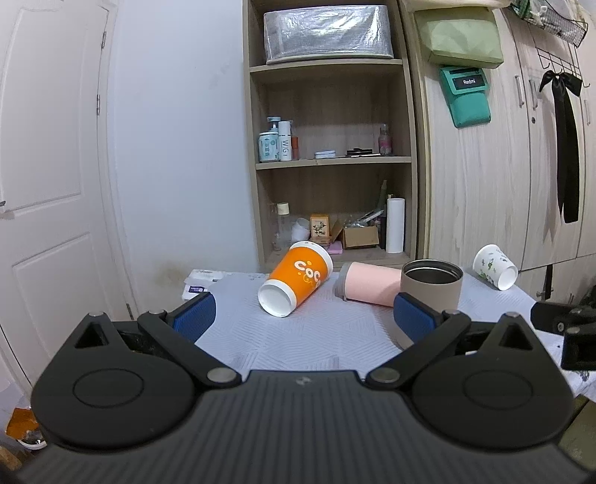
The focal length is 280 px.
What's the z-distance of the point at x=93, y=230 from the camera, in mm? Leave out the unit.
1056

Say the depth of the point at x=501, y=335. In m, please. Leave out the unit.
0.068

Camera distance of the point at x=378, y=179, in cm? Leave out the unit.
104.1

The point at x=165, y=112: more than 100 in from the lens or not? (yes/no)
no

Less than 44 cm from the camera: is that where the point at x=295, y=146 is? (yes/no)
no

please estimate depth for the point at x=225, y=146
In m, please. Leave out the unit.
1.142

